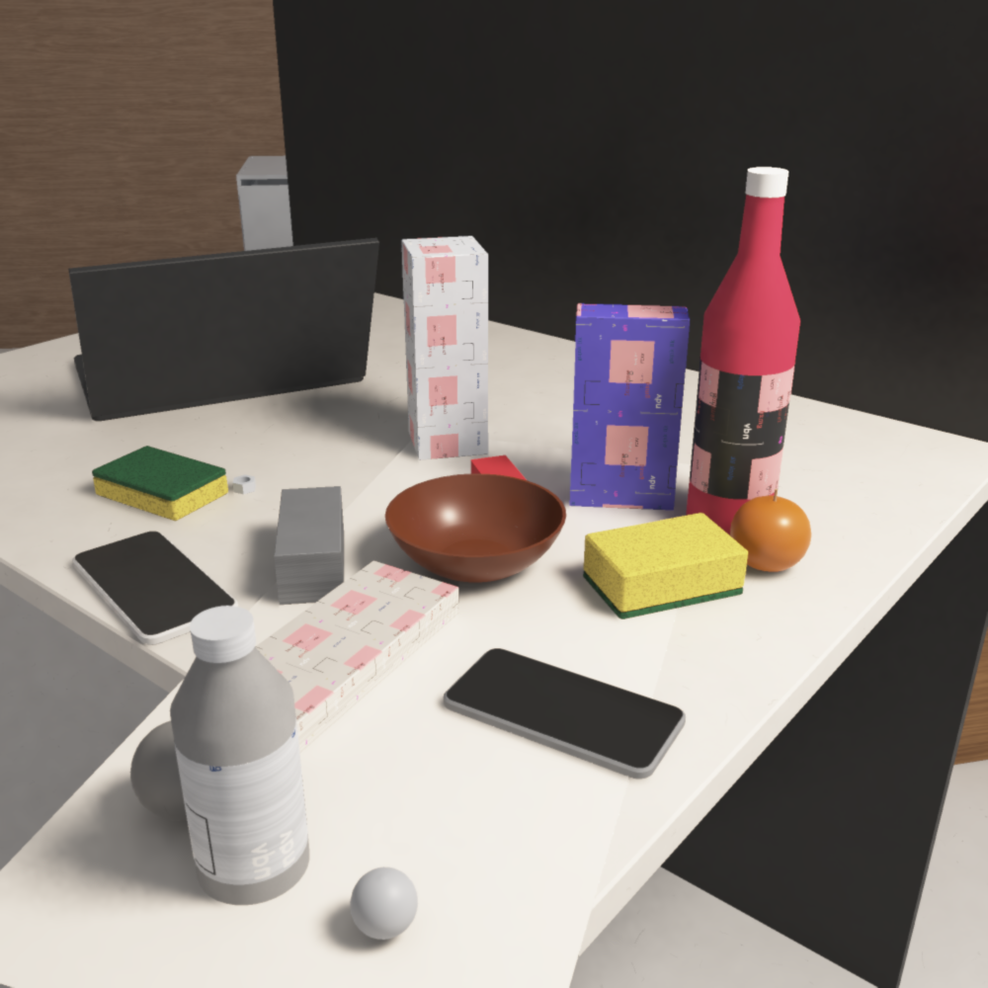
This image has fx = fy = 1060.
Question: The box at (447, 345) — how long is it? Tell me briefly.
Answer: Probably 213 mm.

Question: How wide is the box at (447, 345) from the gripper's point of view? Tell me briefly.
Answer: About 79 mm across.

